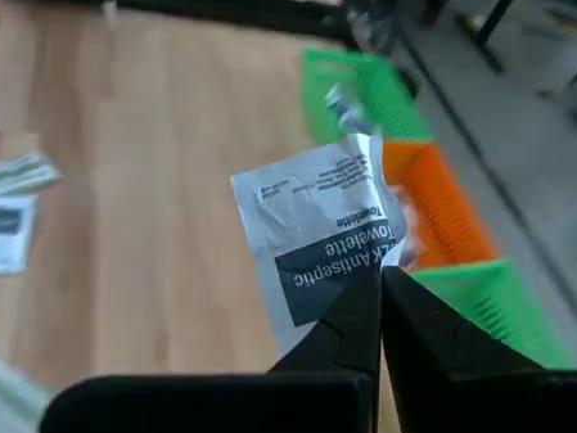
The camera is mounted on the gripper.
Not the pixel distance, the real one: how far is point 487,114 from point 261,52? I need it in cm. 220.0 cm.
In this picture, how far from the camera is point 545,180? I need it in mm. 2097 mm.
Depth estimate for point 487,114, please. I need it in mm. 2337 mm.
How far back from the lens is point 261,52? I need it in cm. 55.0 cm.
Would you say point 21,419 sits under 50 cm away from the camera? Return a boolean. True
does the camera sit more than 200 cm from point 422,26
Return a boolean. True
